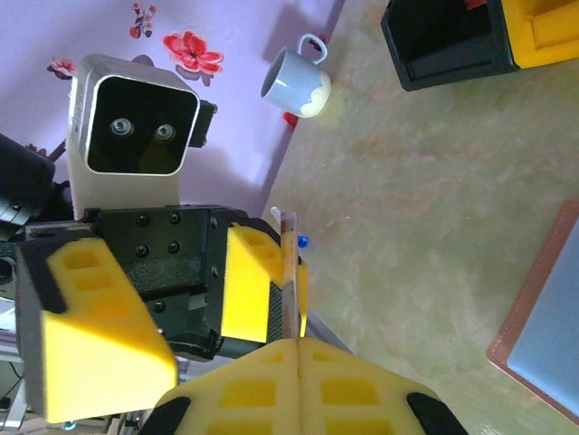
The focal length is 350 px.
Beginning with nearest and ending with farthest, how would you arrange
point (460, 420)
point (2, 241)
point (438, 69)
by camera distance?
point (2, 241) → point (460, 420) → point (438, 69)

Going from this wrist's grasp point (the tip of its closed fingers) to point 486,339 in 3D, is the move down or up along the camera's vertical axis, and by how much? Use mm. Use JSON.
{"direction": "down", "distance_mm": 40}

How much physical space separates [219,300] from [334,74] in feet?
1.695

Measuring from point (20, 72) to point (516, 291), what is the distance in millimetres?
783

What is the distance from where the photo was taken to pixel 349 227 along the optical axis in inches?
15.74

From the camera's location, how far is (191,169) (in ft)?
2.400

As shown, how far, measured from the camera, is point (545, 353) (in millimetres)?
180

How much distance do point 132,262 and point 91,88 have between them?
0.251ft

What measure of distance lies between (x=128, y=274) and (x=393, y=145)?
30.0cm

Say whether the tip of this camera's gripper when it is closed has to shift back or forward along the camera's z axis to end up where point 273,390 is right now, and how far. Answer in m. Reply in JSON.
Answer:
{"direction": "back", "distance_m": 0.025}

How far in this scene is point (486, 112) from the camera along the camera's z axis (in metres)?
0.279

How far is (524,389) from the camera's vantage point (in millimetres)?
192

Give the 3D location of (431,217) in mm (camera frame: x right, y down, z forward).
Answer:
(117, -1, 294)

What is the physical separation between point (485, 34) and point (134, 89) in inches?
9.24

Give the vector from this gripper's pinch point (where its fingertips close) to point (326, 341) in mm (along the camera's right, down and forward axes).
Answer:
(35, 94, 281)

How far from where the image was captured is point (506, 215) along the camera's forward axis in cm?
23.6

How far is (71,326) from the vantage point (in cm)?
9.4

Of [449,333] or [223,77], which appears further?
[223,77]

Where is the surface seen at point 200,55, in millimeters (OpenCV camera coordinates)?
(-183, -324, 699)

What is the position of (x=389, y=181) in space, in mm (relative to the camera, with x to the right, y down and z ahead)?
(100, -37, 362)

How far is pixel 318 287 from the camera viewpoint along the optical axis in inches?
16.39

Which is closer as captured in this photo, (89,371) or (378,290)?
(89,371)

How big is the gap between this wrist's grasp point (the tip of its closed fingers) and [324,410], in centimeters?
3.4

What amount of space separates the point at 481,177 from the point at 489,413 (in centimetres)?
15.9

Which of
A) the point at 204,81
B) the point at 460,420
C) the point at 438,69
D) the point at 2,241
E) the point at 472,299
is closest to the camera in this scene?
the point at 2,241

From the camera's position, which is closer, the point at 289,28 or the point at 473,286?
the point at 473,286

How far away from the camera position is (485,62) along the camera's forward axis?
9.90 inches
